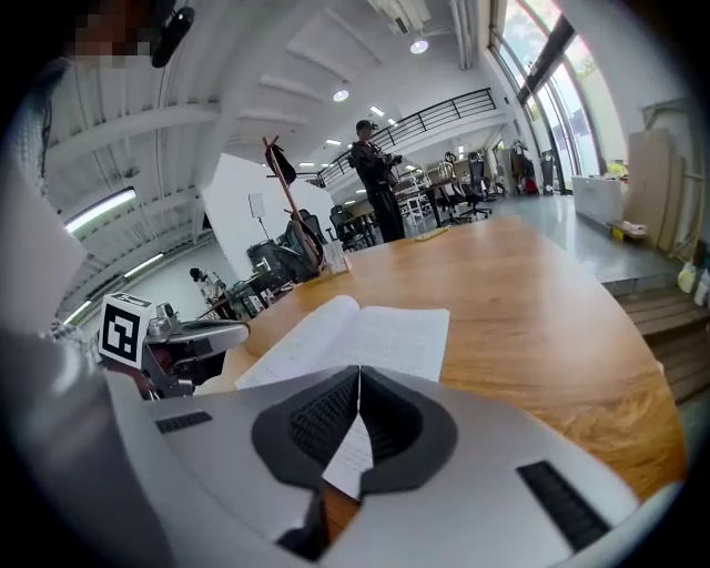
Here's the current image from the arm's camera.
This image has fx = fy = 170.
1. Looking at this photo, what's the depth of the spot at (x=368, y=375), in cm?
Maybe 9.2 cm.
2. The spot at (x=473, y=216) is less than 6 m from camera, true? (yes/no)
yes
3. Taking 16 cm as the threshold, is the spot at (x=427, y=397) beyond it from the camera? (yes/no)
no
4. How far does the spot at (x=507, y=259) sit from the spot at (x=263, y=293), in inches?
It's about 69.5 in.
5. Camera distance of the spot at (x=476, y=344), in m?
0.173 m.
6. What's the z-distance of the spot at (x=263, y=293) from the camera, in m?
Its depth is about 1.516 m.
